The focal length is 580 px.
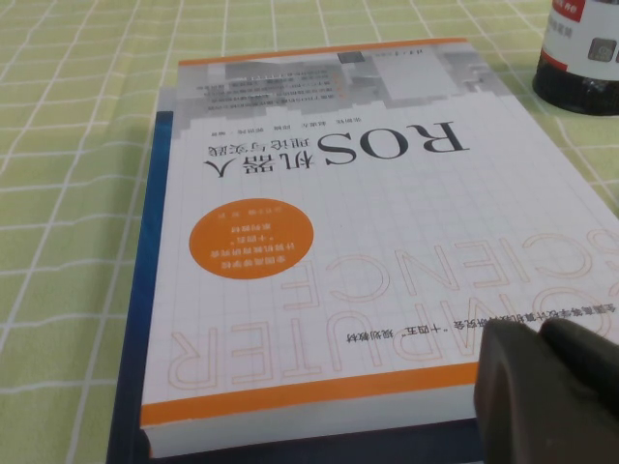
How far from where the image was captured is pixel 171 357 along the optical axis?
0.196 m

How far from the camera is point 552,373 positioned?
88mm

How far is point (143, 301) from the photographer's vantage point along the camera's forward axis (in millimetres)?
232

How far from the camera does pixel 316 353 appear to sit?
0.636ft

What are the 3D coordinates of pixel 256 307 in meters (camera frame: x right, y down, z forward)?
(-0.017, 0.024, 0.210)

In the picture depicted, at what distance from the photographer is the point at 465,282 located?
215 mm

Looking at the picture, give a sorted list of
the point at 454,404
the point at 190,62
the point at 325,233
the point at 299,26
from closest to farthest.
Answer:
1. the point at 454,404
2. the point at 325,233
3. the point at 190,62
4. the point at 299,26

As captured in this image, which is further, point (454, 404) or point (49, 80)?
point (49, 80)

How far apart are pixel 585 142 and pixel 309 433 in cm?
30.8

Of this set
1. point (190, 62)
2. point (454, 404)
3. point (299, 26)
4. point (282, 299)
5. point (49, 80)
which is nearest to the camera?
point (454, 404)

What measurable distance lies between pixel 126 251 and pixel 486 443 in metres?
0.257

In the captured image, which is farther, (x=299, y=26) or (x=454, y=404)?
(x=299, y=26)

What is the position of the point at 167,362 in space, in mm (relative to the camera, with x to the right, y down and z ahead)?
(-45, 40, 194)

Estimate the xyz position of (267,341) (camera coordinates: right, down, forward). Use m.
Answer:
(-0.012, 0.035, 0.198)

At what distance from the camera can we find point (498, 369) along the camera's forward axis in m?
0.104

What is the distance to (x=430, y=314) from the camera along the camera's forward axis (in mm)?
204

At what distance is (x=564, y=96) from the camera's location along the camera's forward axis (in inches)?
16.93

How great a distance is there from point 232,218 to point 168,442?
3.91 inches

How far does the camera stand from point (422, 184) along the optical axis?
264 mm

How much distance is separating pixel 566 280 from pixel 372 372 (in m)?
0.083

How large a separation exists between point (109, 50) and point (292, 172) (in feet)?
1.176

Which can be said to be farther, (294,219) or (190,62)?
(190,62)

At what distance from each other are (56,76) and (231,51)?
154mm
